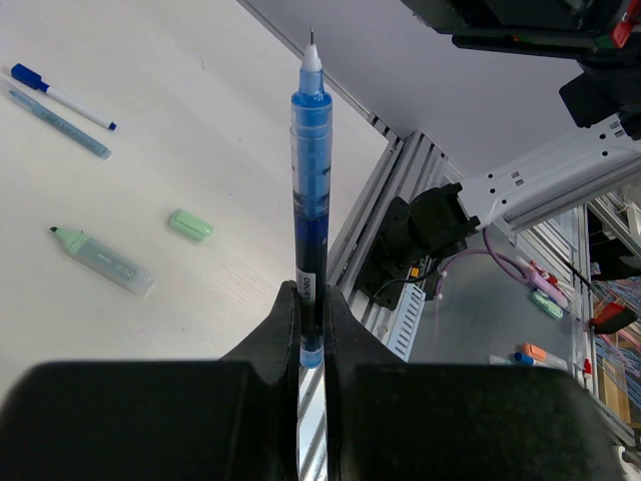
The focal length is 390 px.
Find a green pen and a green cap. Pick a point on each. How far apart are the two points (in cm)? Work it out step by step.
Green pen: at (83, 248), depth ~ 36.3 cm
Green cap: at (183, 222), depth ~ 42.1 cm
Difference across the image ~ 7.9 cm
Depth difference = 42.1 - 36.3 = 5.8 cm
Total distance = sqrt(difference across the image**2 + depth difference**2) = sqrt(7.9**2 + 5.8**2) = 9.8 cm
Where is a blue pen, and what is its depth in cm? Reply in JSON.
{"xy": [310, 130], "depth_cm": 8.6}
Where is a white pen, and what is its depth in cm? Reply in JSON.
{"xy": [23, 74], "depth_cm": 39.5}
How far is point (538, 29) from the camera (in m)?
0.100
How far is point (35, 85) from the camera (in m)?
0.400
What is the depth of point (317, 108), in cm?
8.3
